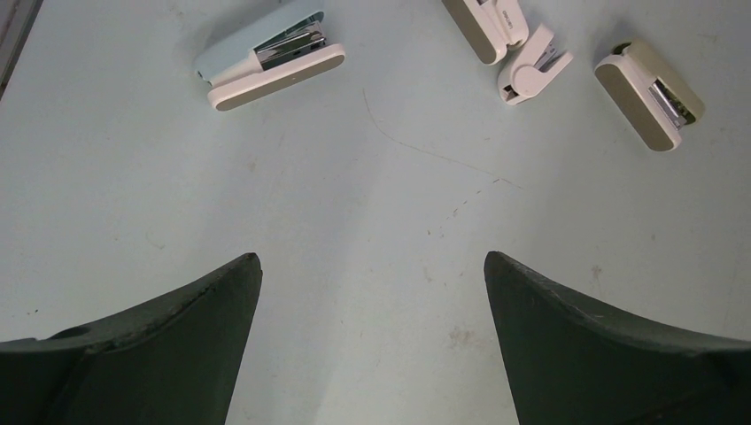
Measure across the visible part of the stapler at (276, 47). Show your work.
True size ≈ 9.2 cm
Opposite edges: (202, 77), (321, 29)
Size in pixels = √((321 − 202)² + (77 − 29)²) = 128 px
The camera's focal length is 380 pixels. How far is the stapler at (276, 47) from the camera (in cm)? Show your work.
Depth = focal length × true size ÷ size in pixels = 380 × 9.2 ÷ 128 = 27.3 cm
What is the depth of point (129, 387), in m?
0.070
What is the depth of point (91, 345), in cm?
6.2
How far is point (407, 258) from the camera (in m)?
0.326
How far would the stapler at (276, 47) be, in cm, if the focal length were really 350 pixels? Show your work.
Depth = focal length × true size ÷ size in pixels = 350 × 9.2 ÷ 128 = 25.2 cm
